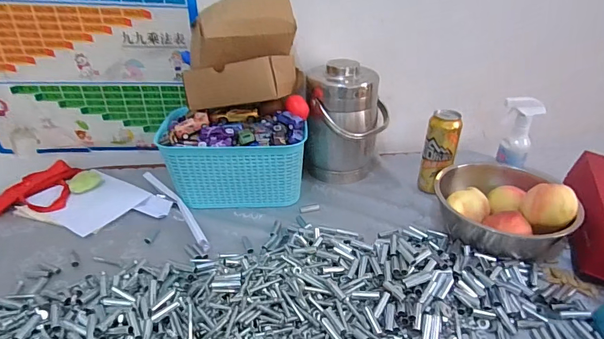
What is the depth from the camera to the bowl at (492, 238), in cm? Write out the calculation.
Edges: (434, 189), (584, 222)
Real span parallel to the image plane ≈ 27.2 cm
Apparent span = sqrt((584 - 434)^2 + (222 - 189)^2) = 154 px
Focal length ≈ 380 px
Distance from the camera = focal length * real span / apparent span = 380 * 27.2 / 154 = 67.1 cm
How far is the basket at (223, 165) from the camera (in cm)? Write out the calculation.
Edges: (154, 142), (303, 160)
Real span parallel to the image plane ≈ 29.8 cm
Apparent span = sqrt((303 - 154)^2 + (160 - 142)^2) = 150 px
Distance from the camera = focal length * real span / apparent span = 380 * 29.8 / 150 = 75.5 cm
